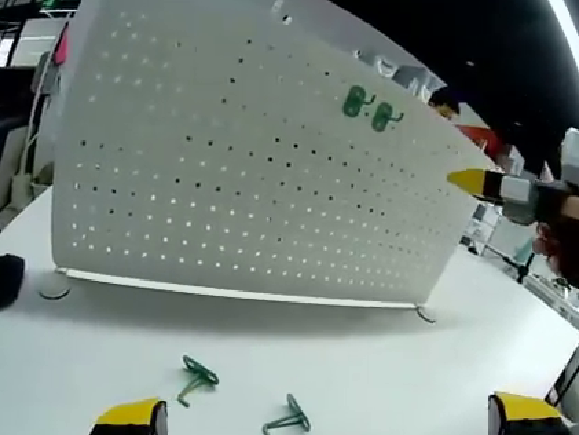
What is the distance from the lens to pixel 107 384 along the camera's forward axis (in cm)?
20.2

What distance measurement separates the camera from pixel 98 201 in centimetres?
30.2

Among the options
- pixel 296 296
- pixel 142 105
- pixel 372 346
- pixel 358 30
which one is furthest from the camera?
pixel 358 30

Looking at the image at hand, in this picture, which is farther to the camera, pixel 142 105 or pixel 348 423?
pixel 142 105

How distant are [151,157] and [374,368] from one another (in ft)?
1.299

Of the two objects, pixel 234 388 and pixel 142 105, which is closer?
pixel 234 388

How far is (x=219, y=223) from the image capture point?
0.369 metres

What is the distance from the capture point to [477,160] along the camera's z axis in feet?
1.570

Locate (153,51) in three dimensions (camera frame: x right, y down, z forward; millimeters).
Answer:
(-155, -190, 262)

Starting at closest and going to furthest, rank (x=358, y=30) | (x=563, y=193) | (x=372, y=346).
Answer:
(x=563, y=193) < (x=372, y=346) < (x=358, y=30)

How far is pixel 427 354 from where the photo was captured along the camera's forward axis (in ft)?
1.372

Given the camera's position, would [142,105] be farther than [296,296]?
No

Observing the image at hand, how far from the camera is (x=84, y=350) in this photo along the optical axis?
8.85 inches

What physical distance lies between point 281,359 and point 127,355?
0.599 feet

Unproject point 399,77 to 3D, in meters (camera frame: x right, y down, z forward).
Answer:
(1.093, -1.526, 2.685)

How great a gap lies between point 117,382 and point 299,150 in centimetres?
33.3

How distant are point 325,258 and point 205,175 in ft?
0.726

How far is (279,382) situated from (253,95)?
0.327 m

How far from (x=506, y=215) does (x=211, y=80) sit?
34.5 cm

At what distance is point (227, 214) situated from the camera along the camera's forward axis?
0.368 metres

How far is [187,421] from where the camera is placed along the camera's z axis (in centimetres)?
20.1

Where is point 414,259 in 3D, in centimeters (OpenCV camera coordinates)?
(24.1, 7.7, 52.2)

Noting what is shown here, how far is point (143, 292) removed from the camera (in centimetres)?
35.2
